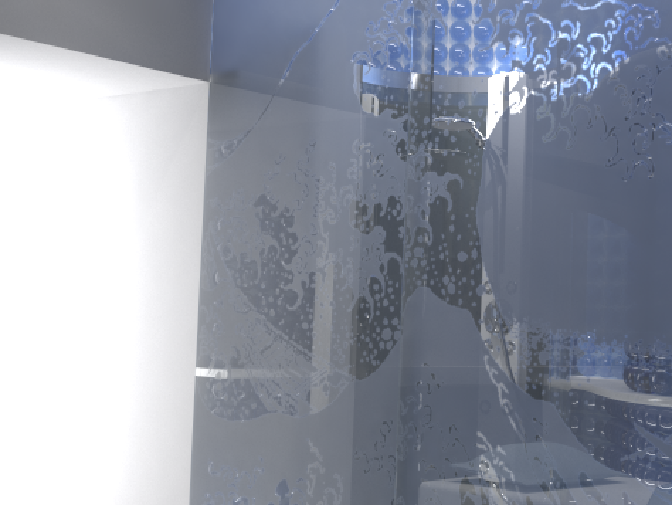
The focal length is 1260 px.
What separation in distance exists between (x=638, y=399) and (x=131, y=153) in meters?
2.52

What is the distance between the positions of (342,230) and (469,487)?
100 centimetres

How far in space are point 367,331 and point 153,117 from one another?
57.6 inches

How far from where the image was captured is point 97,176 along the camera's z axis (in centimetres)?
533

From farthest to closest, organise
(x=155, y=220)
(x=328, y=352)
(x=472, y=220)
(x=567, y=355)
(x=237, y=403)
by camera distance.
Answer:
(x=155, y=220) → (x=237, y=403) → (x=328, y=352) → (x=472, y=220) → (x=567, y=355)

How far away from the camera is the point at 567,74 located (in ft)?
12.2

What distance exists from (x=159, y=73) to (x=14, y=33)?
66cm

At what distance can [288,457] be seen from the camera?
443 cm

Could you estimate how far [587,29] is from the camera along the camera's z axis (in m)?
3.68

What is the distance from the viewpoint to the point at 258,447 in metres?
4.54

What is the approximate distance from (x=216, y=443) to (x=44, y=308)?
1.25 m

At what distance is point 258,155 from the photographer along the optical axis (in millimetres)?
4634

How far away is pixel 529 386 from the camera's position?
374 centimetres

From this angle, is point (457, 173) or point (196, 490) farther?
point (196, 490)

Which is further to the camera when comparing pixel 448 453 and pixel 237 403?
pixel 237 403

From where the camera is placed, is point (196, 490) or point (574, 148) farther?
point (196, 490)

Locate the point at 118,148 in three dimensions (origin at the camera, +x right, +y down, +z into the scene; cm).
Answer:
(-90, -43, 524)

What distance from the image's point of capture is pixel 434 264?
4.01 meters

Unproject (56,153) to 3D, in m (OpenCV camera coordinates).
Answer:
(-1.22, -0.43, 5.54)

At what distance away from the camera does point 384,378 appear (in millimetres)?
4156

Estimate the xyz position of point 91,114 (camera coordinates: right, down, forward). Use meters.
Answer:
(-1.04, -0.59, 5.39)

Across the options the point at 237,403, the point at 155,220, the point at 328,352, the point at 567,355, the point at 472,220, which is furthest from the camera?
the point at 155,220

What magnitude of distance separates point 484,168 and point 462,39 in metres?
0.43
